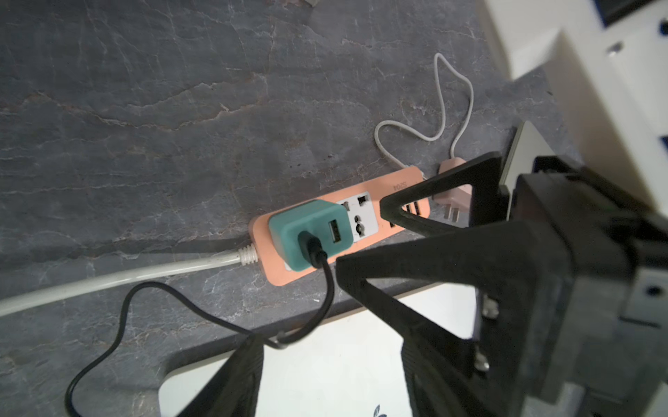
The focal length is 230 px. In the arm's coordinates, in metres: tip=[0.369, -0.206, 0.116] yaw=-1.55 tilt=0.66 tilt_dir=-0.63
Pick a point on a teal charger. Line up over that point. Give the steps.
Teal charger: at (321, 218)
Going straight down, the gripper lands at: (276, 281)
Gap right in the image ≈ 0.013 m
Gap up in the image ≈ 0.049 m
Image right, in the arm's axes = (cos(yaw), sin(yaw)) = (cos(-1.55), sin(-1.55)) = (0.021, -1.000)
Image up, in the arm's axes = (-sin(yaw), cos(yaw)) = (1.000, 0.021)
Move = gap right · image right + gap up · image up = 0.013 · (0.021, -1.000) + 0.049 · (1.000, 0.021) = (0.049, -0.012) m
Target = tip + move = (0.369, -0.206) + (0.049, -0.012) = (0.418, -0.218) m
Length of the move = √(0.049² + (-0.012)²) = 0.050 m
Lined up before moving (within 0.02 m)? 0.050 ≥ 0.02, so no
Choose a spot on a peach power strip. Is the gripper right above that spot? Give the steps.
Peach power strip: at (395, 181)
Going straight down, the gripper lands at: (276, 281)
Gap right in the image ≈ 0.096 m
Gap up in the image ≈ 0.078 m
Image right, in the arm's axes = (cos(yaw), sin(yaw)) = (cos(-1.55), sin(-1.55)) = (0.021, -1.000)
Image up, in the arm's axes = (-sin(yaw), cos(yaw)) = (1.000, 0.021)
Move = gap right · image right + gap up · image up = 0.096 · (0.021, -1.000) + 0.078 · (1.000, 0.021) = (0.080, -0.094) m
Target = tip + move = (0.369, -0.206) + (0.080, -0.094) = (0.449, -0.300) m
Length of the move = √(0.080² + (-0.094)²) = 0.123 m
Lined up (within 0.02 m)? 0.123 ≥ 0.02, so no
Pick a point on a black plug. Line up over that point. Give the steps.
Black plug: at (314, 254)
Going straight down, the gripper lands at: (276, 281)
Gap right in the image ≈ 0.006 m
Gap up in the image ≈ 0.030 m
Image right, in the arm's axes = (cos(yaw), sin(yaw)) = (cos(-1.55), sin(-1.55)) = (0.021, -1.000)
Image up, in the arm's axes = (-sin(yaw), cos(yaw)) = (1.000, 0.021)
Move = gap right · image right + gap up · image up = 0.006 · (0.021, -1.000) + 0.030 · (1.000, 0.021) = (0.030, -0.005) m
Target = tip + move = (0.369, -0.206) + (0.030, -0.005) = (0.399, -0.211) m
Length of the move = √(0.030² + (-0.005)²) = 0.030 m
Lined up before moving (within 0.02 m)? 0.030 ≥ 0.02, so no
